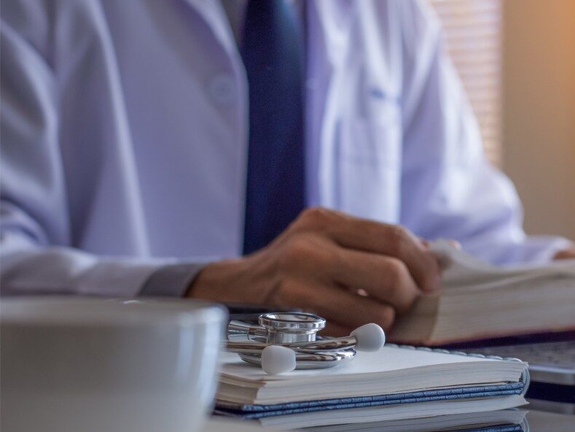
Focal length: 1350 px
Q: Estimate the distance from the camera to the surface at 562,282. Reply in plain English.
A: The estimated depth of the surface at 562,282 from the camera is 89.6 cm.
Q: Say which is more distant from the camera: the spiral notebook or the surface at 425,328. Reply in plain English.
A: Of the spiral notebook and the surface at 425,328, the more remote from the camera is the surface at 425,328.
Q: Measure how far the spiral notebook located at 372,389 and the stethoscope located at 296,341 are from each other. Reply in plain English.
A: The stethoscope located at 296,341 lies at a distance from the spiral notebook located at 372,389 of about 7.0 cm.
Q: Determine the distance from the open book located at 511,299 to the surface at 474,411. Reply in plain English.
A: A string stretched from the open book located at 511,299 to the surface at 474,411 would measure 21.4 cm.
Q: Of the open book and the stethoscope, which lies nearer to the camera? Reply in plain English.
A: Of the stethoscope and the open book, the one nearer the lens is the stethoscope.
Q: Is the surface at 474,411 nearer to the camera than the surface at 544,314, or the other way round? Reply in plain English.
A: Checking the surface at 544,314 against the surface at 474,411, the one with less depth is the surface at 474,411.
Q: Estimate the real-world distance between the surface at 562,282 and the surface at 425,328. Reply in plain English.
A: The vector from the surface at 562,282 to the surface at 425,328 has a length of 9.6 cm.
